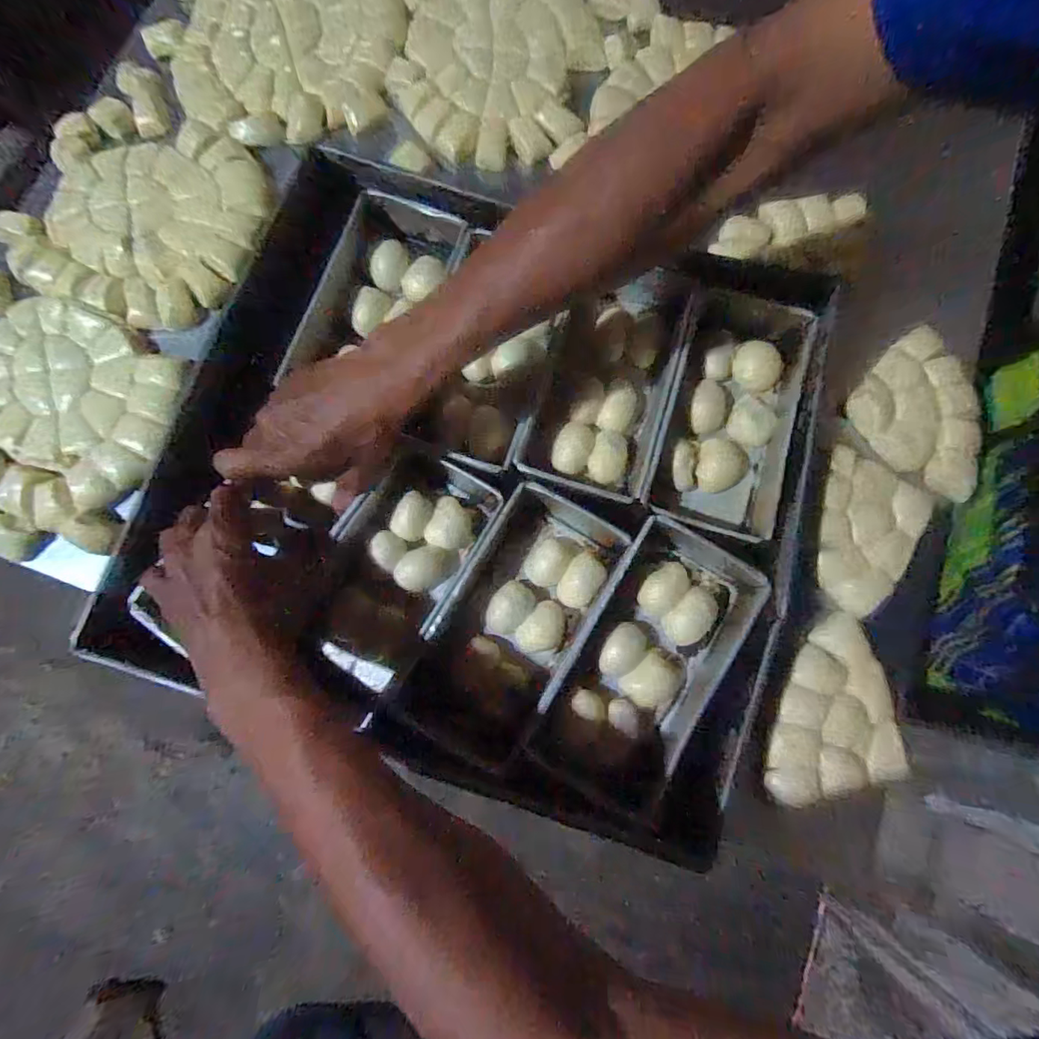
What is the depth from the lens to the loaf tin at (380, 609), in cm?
41.6
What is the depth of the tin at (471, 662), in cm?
42.1
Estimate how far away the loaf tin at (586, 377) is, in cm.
44.5
